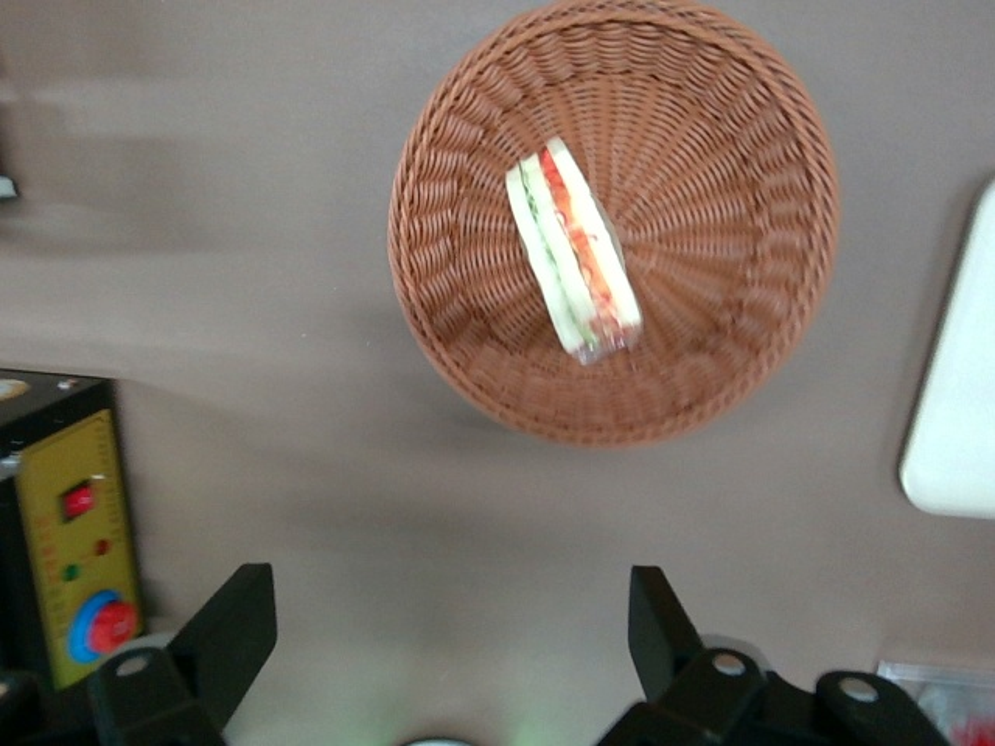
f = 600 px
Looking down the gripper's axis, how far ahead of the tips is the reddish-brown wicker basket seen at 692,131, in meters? 0.280m
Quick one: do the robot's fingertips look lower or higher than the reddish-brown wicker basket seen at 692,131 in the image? lower
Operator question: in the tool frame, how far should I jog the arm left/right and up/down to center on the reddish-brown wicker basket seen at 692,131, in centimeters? right by 14.4cm, up by 17.9cm
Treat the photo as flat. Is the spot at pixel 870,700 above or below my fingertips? below
